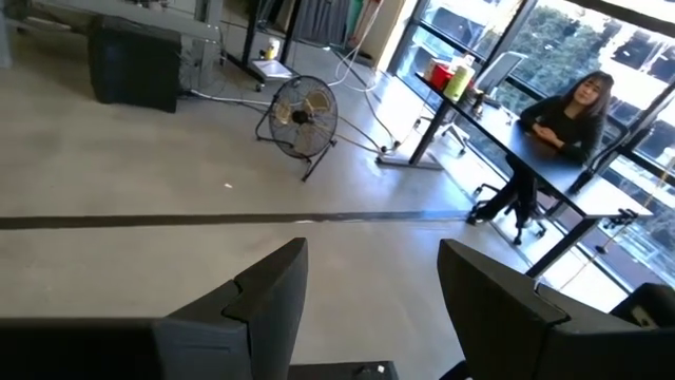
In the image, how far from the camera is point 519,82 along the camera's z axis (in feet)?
11.639

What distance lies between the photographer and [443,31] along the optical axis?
13.954ft

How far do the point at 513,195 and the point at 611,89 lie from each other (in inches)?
36.50

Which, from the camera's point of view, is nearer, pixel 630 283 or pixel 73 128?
pixel 73 128

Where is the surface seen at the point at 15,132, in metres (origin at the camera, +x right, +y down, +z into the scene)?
(-1.652, -0.309, 1.716)

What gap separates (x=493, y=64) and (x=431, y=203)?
5.420ft

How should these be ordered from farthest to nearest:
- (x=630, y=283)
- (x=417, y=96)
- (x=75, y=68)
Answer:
(x=417, y=96), (x=630, y=283), (x=75, y=68)

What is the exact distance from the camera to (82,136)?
186.1cm

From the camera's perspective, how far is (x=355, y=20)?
4715 mm

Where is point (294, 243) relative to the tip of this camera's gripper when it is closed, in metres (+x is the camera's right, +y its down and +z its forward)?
(-0.023, -0.005, -0.010)

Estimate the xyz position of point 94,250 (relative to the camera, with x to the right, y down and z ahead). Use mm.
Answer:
(-1010, 235, 1385)

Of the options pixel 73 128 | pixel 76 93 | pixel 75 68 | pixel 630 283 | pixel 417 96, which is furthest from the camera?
pixel 417 96

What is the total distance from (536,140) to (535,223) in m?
1.004

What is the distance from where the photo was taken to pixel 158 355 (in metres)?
0.035

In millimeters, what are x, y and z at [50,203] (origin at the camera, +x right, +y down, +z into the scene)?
(-1273, 43, 1478)

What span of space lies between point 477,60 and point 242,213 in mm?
3305

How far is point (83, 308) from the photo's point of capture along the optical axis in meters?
1.205

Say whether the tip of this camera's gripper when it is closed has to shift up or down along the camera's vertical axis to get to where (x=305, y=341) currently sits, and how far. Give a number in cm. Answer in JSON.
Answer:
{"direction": "down", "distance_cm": 60.1}

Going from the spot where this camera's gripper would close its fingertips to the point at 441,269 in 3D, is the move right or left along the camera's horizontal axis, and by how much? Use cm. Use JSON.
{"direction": "right", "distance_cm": 2.0}

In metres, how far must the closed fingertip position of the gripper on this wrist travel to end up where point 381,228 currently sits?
2.140

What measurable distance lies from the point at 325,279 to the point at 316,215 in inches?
18.24

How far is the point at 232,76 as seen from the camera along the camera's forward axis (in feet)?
10.119

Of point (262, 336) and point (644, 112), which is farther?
point (644, 112)

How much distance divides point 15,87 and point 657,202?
4480mm

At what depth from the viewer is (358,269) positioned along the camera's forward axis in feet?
6.095

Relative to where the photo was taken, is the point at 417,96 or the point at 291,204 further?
the point at 417,96

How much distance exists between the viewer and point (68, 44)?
2.516 meters
